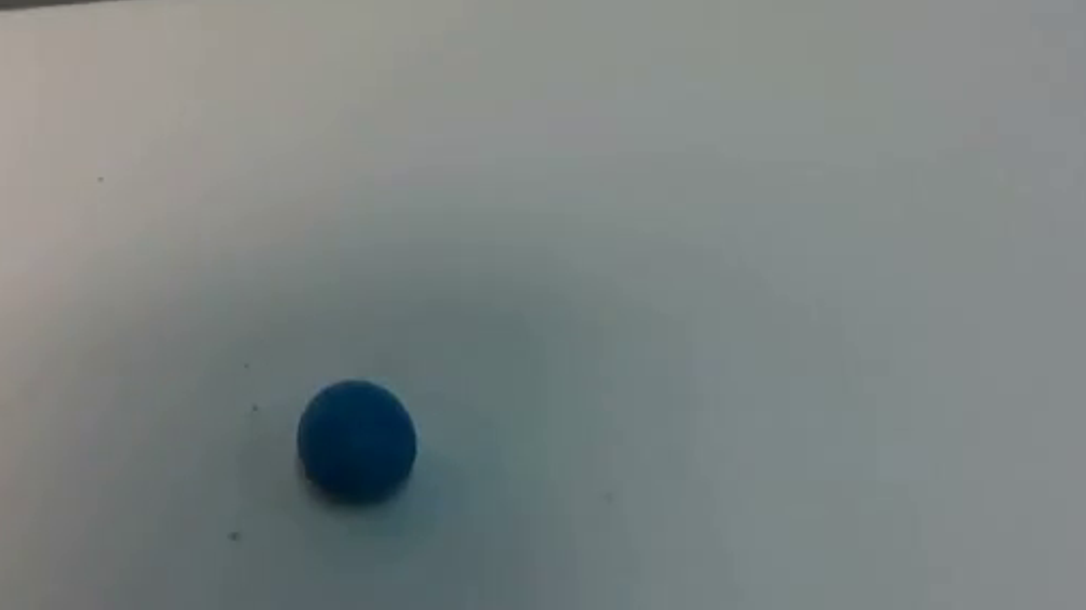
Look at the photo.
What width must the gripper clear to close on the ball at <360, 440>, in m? Probably around 0.042 m.
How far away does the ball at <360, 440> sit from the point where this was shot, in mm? The ball at <360, 440> sits about 453 mm away.
